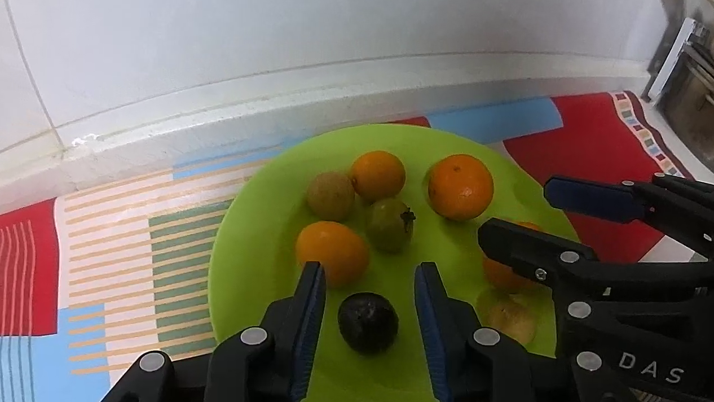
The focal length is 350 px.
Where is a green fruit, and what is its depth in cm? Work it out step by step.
Location: (391, 219)
Edges: (385, 251), (394, 197)
Size in the image = √((394 - 385)² + (251 - 197)²) = 55 px
Real size ≈ 2.9 cm
Depth = focal length × real size / size in the image = 350 × 2.9 / 55 = 18.5 cm
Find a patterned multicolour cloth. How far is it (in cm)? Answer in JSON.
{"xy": [93, 278], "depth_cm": 15.6}
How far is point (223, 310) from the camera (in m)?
0.145
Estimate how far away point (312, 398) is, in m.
0.128
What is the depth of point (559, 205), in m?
0.167
